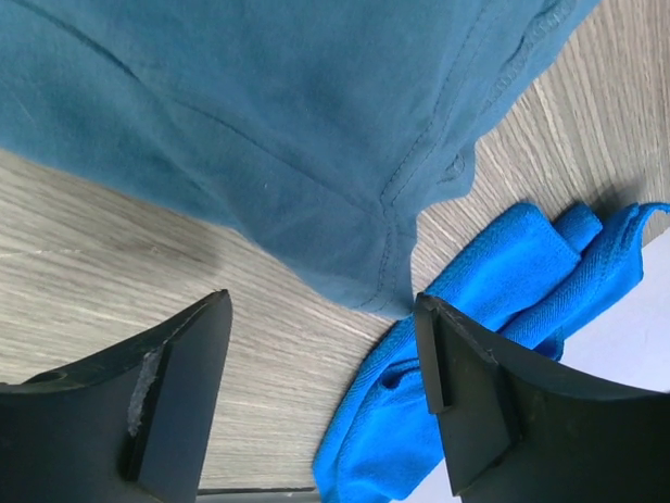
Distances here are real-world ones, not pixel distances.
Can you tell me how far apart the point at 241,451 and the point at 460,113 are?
23.2cm

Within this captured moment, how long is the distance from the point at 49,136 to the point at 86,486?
0.079 metres

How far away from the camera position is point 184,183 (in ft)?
0.403

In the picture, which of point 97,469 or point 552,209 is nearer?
point 97,469

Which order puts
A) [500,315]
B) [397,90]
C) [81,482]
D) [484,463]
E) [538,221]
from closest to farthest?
[81,482] → [484,463] → [397,90] → [538,221] → [500,315]

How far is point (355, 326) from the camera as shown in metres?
0.224

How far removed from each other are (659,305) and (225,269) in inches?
13.33

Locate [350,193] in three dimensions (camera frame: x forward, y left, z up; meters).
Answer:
(0.141, -0.005, 0.019)

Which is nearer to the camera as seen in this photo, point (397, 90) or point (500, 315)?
point (397, 90)

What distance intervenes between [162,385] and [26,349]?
9.7 centimetres

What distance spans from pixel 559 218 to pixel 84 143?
22.8 cm

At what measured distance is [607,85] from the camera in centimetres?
18.2

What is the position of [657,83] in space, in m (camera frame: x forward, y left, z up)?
(0.194, -0.148, 0.077)

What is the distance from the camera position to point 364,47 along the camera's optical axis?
12.0 centimetres

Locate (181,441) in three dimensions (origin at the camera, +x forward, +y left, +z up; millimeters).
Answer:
(98, 36, -44)

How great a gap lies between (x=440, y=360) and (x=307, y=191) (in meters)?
0.063

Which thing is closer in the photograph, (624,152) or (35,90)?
(35,90)

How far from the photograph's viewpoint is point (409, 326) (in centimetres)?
23.1

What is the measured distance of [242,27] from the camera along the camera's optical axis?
0.345 ft

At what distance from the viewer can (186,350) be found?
10.0 centimetres

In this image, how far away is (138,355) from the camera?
0.086 meters

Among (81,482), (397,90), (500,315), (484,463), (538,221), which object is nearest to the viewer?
(81,482)

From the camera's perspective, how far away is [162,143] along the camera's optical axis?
11.0cm
